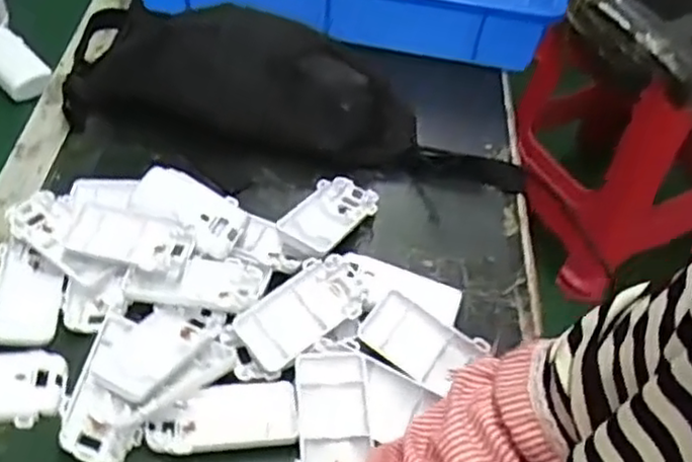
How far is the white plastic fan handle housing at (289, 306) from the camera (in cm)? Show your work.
Edges: (249, 354), (357, 278)
True size ≈ 9.1 cm
Apparent size = √((357 − 249)² + (354 − 278)²) = 132 px
Focal length ≈ 700 px
Depth = focal length × true size ÷ apparent size = 700 × 9.1 ÷ 132 = 48.3 cm
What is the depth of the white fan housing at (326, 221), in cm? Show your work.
Edges: (298, 254), (367, 189)
True size ≈ 7.5 cm
Apparent size = √((367 − 298)² + (254 − 189)²) = 95 px
Depth = focal length × true size ÷ apparent size = 700 × 7.5 ÷ 95 = 55.3 cm
